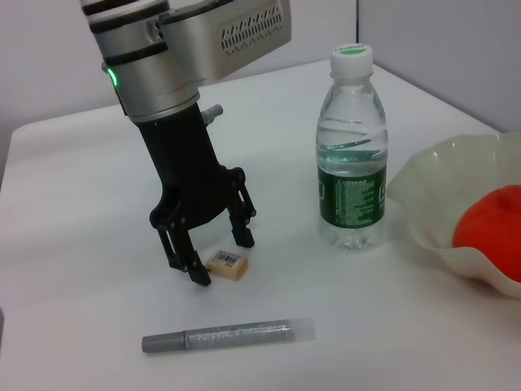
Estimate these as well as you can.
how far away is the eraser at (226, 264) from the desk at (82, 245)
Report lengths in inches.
6.4 inches

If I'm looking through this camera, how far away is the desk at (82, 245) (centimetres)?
50.0 centimetres

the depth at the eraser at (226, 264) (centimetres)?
43.8 centimetres

